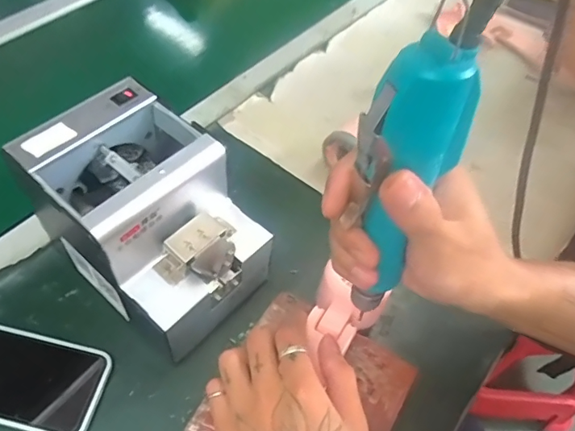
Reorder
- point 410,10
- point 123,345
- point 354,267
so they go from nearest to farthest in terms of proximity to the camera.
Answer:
point 354,267
point 123,345
point 410,10

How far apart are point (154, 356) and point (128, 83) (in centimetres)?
24.0

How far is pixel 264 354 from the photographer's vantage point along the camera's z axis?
1.058 ft

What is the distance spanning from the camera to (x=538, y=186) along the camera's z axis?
58.4cm

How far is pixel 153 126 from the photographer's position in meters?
0.41

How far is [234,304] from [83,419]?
155 mm

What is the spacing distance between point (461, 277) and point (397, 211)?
0.218 ft

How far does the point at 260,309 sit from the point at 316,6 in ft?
2.93

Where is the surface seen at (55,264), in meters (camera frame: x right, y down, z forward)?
(-0.231, 0.049, 0.448)

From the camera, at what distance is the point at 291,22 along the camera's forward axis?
111.9 cm

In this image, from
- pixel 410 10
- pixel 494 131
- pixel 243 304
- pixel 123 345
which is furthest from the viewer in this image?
pixel 410 10

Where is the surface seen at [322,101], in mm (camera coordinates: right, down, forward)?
(46, -152, 628)

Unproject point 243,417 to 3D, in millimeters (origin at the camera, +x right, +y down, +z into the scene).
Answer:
(-30, 135, 303)

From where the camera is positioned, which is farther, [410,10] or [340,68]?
[410,10]

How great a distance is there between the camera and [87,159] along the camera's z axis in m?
0.37

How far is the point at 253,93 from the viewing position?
61.7 cm

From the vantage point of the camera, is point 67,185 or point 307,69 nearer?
point 67,185

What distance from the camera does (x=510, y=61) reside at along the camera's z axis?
2.339 ft

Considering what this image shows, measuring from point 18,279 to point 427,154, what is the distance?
39.6 centimetres

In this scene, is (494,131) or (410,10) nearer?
(494,131)

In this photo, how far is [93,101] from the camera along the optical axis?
38.4 centimetres

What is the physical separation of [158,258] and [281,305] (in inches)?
4.44

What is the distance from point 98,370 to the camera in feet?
1.27
